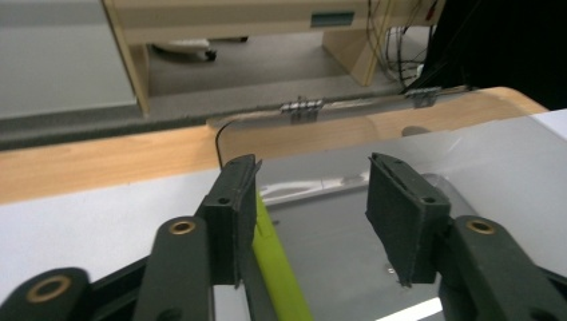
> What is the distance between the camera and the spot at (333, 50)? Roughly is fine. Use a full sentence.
From the lens, the spot at (333, 50) is about 75 inches away.
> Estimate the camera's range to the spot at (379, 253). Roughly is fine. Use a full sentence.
The camera sees the spot at (379, 253) at a depth of 9 inches.
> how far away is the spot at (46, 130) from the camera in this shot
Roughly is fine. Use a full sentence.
By my estimate, the spot at (46, 130) is 49 inches from the camera.
